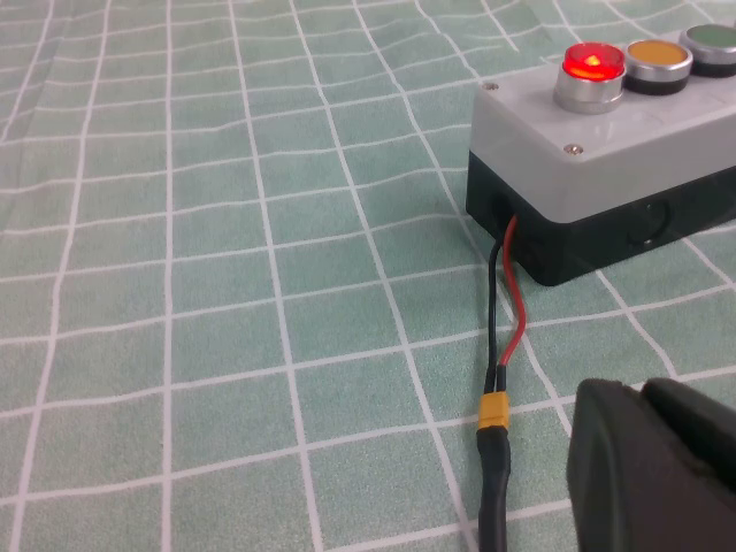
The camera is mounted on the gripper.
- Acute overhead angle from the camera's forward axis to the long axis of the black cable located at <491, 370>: 11°
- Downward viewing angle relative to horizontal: 43°
